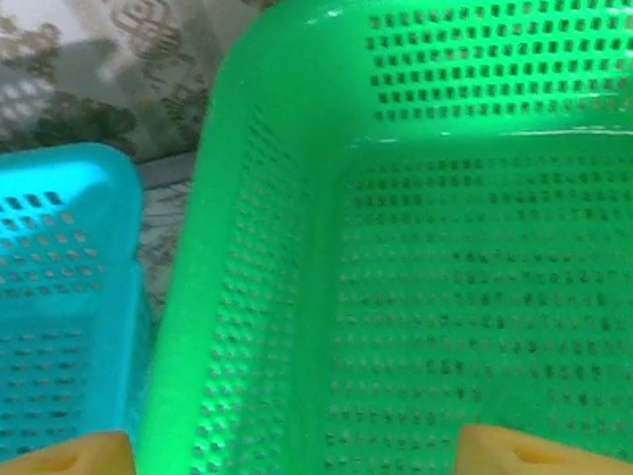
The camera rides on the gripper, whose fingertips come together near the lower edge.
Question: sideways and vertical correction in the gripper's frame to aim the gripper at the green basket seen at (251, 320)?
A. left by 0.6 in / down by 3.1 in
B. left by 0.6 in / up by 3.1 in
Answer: A

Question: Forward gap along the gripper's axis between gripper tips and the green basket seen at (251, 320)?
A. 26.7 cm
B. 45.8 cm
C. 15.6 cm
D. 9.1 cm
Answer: C

